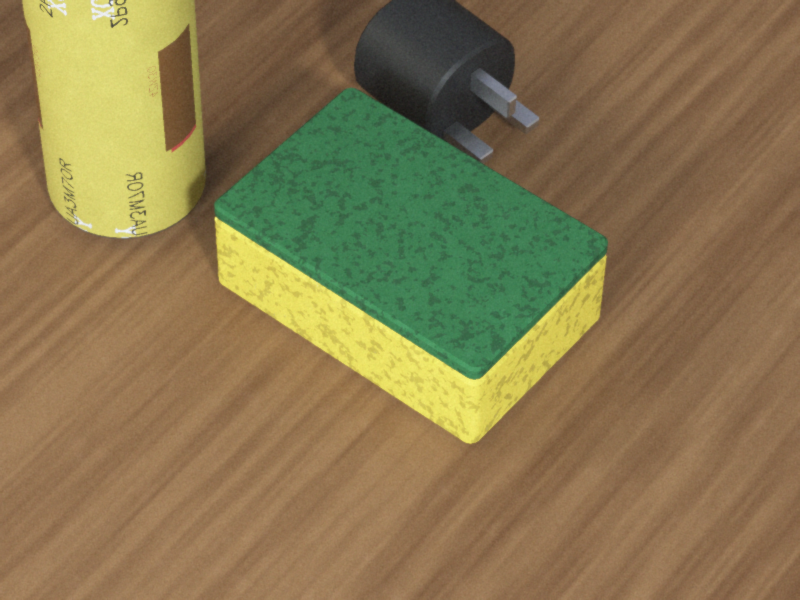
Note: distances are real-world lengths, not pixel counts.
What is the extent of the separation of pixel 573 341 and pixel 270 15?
0.600 ft

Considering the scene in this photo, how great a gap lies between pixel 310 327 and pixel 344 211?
0.039m

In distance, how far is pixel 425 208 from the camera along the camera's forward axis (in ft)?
2.693

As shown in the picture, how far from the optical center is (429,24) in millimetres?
873

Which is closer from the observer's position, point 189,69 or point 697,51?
point 189,69

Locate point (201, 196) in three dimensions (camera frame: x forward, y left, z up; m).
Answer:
(0.870, 0.067, 0.035)

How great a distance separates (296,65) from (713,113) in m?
0.147

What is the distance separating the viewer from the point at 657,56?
0.921 m

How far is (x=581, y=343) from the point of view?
0.837 meters

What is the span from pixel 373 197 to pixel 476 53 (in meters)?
0.074

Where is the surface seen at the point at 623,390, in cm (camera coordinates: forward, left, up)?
(82.5, -7.1, -2.9)

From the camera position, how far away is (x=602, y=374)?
829mm

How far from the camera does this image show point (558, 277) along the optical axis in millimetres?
803

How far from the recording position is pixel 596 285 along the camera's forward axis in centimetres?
82.3

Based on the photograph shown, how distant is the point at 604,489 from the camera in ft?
2.626
